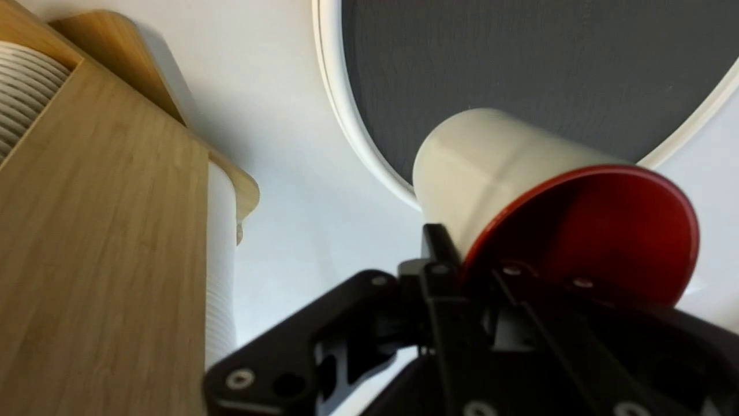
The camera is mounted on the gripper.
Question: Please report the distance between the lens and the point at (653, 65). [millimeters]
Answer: 413

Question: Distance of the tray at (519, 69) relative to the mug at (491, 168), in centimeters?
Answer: 26.0

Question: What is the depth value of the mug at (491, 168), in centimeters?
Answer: 15.4

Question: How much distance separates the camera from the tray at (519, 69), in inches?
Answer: 14.7

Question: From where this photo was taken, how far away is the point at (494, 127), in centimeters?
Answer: 17.9

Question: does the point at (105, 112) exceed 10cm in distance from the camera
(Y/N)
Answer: Y

